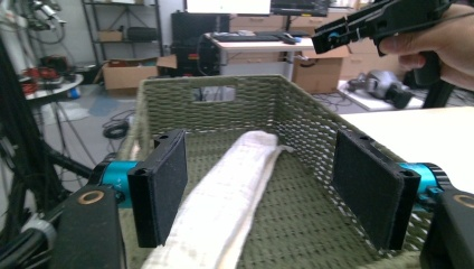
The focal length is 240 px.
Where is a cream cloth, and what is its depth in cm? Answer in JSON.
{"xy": [215, 216], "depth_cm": 28.2}
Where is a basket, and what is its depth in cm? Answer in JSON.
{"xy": [306, 233], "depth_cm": 28.6}
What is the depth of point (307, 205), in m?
0.326
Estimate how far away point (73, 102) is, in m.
2.319
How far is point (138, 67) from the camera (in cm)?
235.6
